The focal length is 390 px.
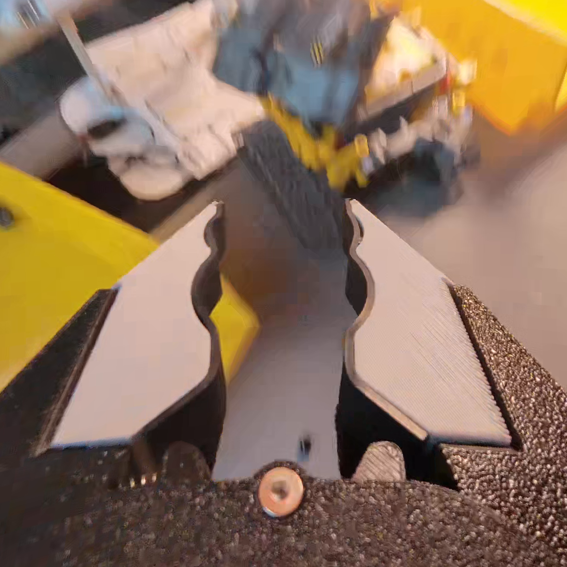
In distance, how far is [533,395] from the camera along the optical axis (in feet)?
0.233

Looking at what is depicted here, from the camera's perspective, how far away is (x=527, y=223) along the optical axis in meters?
0.301

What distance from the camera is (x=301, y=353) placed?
288 millimetres

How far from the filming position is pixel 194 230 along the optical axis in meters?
0.115

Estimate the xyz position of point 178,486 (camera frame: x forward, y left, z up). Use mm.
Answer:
(56, 14, -27)

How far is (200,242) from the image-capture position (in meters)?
0.110

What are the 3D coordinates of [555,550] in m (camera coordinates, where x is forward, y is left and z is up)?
(0.053, -0.035, -0.034)

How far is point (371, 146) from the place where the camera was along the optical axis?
0.221 meters

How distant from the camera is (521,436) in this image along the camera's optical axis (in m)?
0.065

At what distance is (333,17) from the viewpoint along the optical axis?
15.9cm

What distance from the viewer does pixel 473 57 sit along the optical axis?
292 mm
